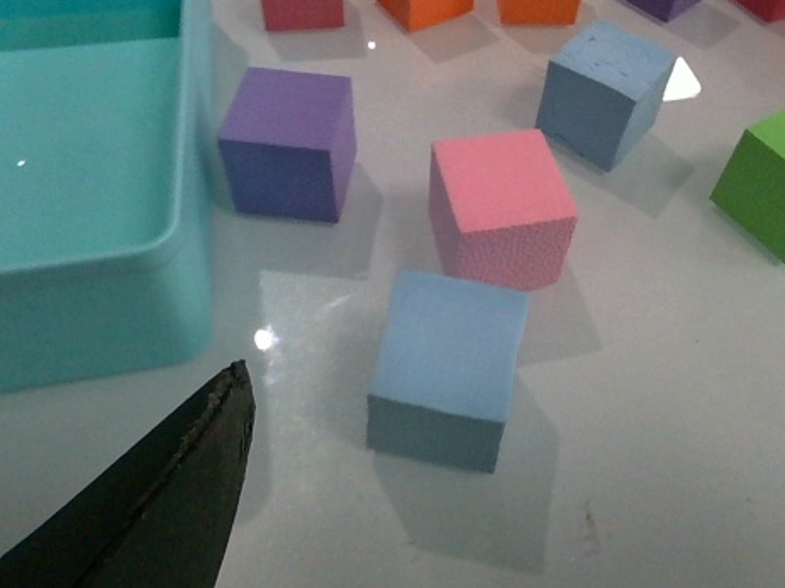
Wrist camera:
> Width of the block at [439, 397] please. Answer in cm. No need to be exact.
5
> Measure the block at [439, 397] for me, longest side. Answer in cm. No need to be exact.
8
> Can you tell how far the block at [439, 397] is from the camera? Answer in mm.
260
